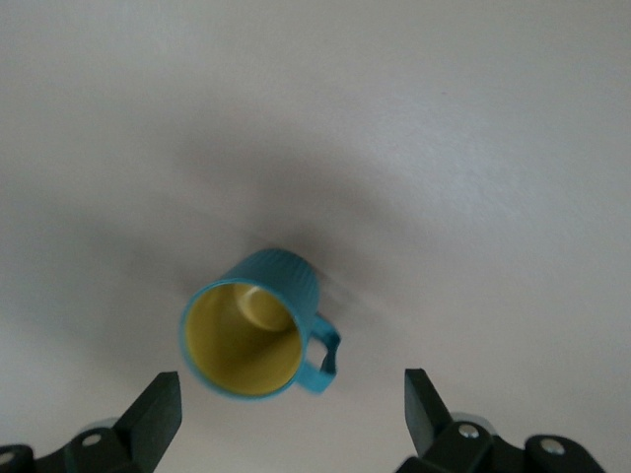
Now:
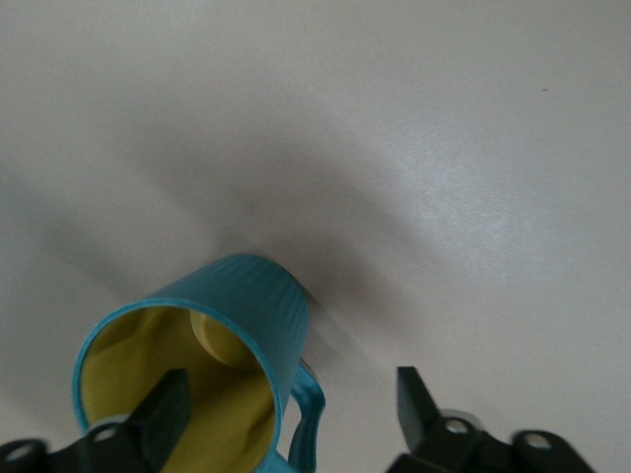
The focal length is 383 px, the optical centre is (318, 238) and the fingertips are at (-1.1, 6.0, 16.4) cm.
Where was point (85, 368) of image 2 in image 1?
[186, 330]
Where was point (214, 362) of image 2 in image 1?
[254, 327]
